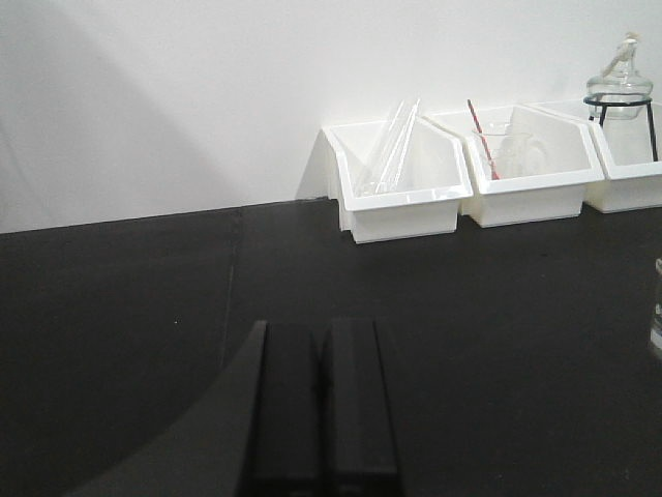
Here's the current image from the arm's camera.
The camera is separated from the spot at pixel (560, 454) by three hundred twenty millimetres.
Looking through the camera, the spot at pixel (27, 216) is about seven hundred eighty-six millimetres away.
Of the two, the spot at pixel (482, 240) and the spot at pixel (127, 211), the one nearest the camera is the spot at pixel (482, 240).
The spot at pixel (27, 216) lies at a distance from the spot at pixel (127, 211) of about one hundred forty-six millimetres.
